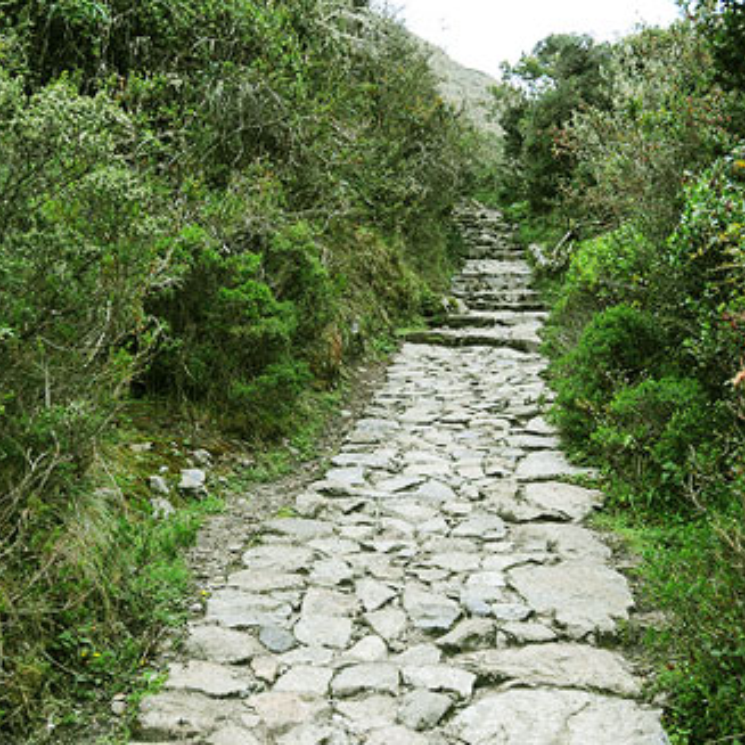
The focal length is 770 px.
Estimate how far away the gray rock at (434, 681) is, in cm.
344.1
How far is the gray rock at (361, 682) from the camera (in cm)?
344.1
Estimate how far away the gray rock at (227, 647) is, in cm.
369.0
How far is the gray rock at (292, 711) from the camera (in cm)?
320.7
